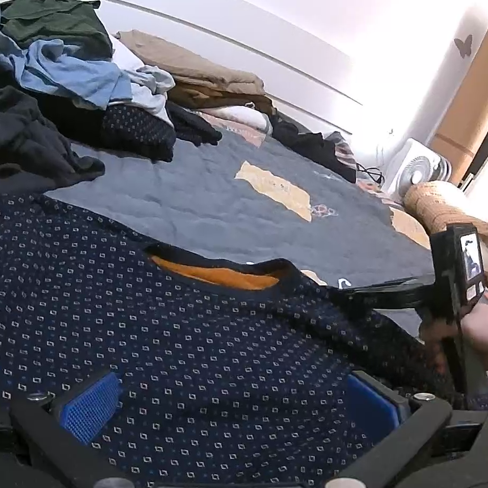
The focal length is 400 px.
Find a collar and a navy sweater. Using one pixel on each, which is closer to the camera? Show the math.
Collar: pixel (220, 273), depth: about 41.6 cm
Navy sweater: pixel (115, 320), depth: about 29.8 cm
Depths: 29.8 < 41.6
Answer: navy sweater
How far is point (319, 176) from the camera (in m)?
1.19
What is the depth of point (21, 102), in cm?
41.2
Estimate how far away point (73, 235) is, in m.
0.35
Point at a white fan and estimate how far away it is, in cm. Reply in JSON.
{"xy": [420, 168], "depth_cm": 178.9}
